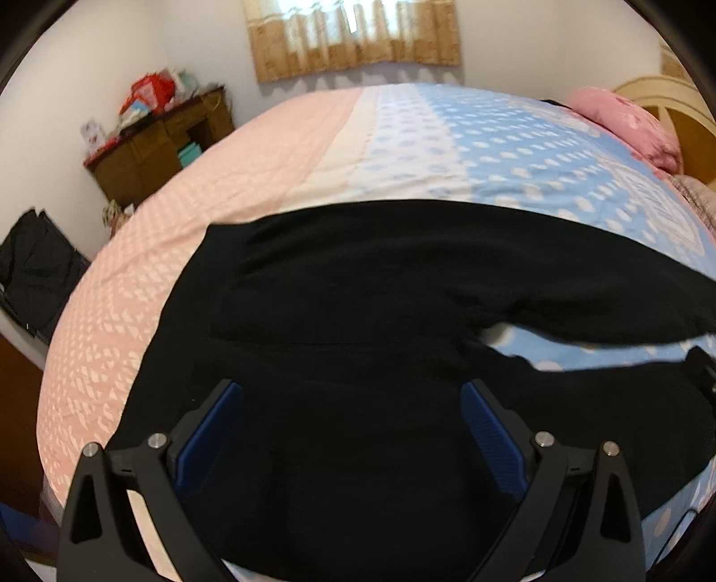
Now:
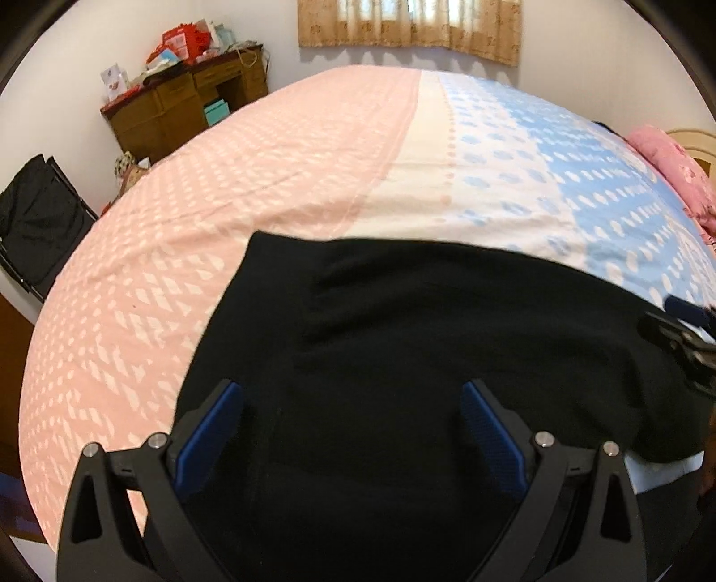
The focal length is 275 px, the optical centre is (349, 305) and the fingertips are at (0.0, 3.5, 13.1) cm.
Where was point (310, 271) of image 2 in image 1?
[239, 238]
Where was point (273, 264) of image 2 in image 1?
[216, 241]
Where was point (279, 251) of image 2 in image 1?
[221, 233]
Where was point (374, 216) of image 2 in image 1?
[291, 204]
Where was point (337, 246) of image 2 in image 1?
[257, 223]
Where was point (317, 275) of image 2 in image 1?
[243, 240]
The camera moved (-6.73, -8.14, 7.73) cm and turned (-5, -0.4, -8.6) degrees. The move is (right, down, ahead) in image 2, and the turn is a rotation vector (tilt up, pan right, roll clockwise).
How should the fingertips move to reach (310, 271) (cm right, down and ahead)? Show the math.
In image 1: (239, 238)
Lens distortion: too large to triangulate
Estimated depth ~ 15.8 cm
Right of the camera = (x - centre x) * depth / focal length = (310 - 349) * 15.8 / 275 = -2.2 cm
Down from the camera = (y - centre y) * depth / focal length = (271 - 305) * 15.8 / 275 = -2.0 cm
Offset = (right, down, depth) - fingertips = (-2.2, -2.0, 15.8) - (0.0, 3.5, 13.1) = (-2.2, -5.5, 2.7) cm
Between the fingers? no
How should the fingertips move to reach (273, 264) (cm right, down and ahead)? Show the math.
In image 1: (216, 241)
Lens distortion: too large to triangulate
Estimated depth ~ 16.1 cm
Right of the camera ~ -4.6 cm
Down from the camera ~ -2.5 cm
Offset = (right, down, depth) - fingertips = (-4.6, -2.5, 16.1) - (0.0, 3.5, 13.1) = (-4.6, -6.0, 3.0) cm
Between the fingers? no
